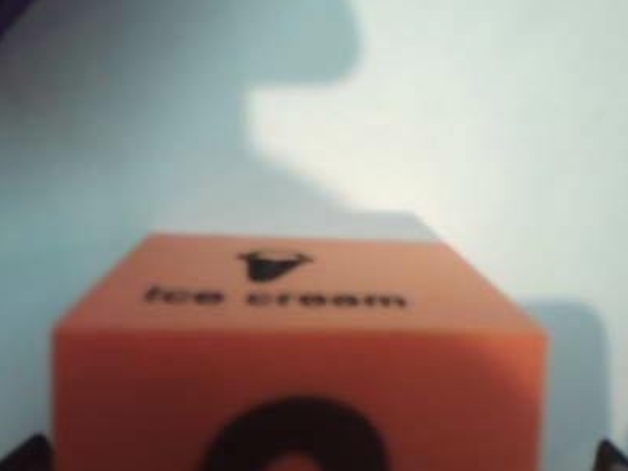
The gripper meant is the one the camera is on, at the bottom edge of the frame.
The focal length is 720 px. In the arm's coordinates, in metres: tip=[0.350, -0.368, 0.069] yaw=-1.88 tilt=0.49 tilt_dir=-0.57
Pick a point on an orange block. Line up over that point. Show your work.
Orange block: at (269, 397)
Where the gripper would land: (319, 466)
Gap right in the image ≈ -0.005 m
Gap up in the image ≈ 0.017 m
Image right, in the arm's axes = (cos(yaw), sin(yaw)) = (cos(-1.88), sin(-1.88)) = (-0.304, -0.953)
Image up, in the arm's axes = (-sin(yaw), cos(yaw)) = (0.953, -0.304)
Move = gap right · image right + gap up · image up = -0.005 · (-0.304, -0.953) + 0.017 · (0.953, -0.304) = (0.018, 0.000) m
New position = tip + move = (0.350, -0.368) + (0.018, 0.000) = (0.368, -0.368) m
Distance to move = √(0.018² + 0.000²) = 0.018 m
Lined up to begin with (within 0.02 m)? 0.018 < 0.02, so yes
